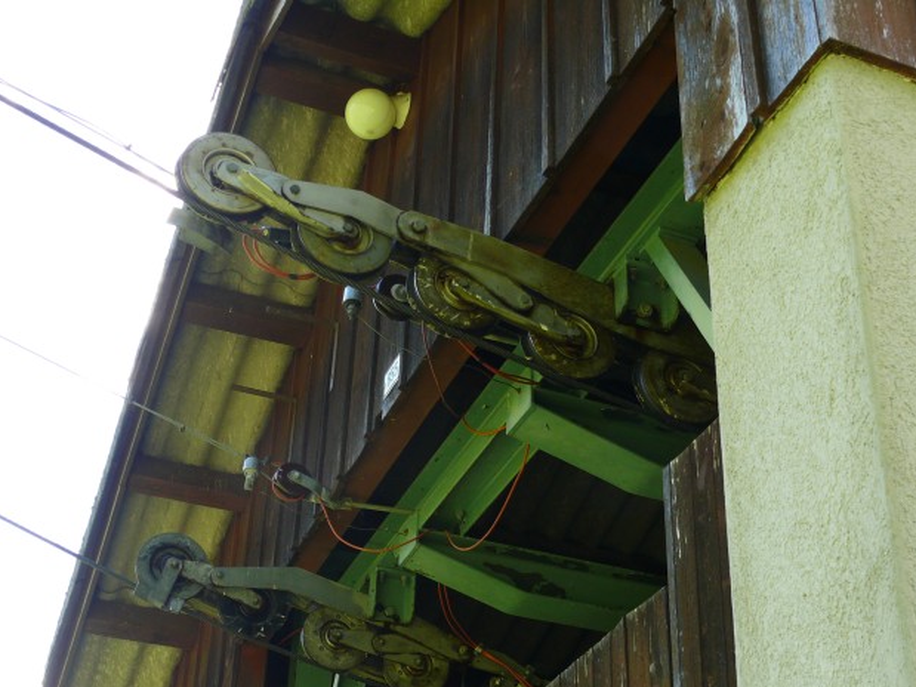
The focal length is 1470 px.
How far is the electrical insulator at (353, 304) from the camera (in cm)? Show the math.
Opposite edges: (353, 286), (349, 319)
Physical span ≈ 8.4 cm
Apparent span = √((353 - 349)² + (319 - 286)²) = 33 px
Depth = focal length × physical span / apparent span = 1470 × 8.4 / 33 = 374.2 cm
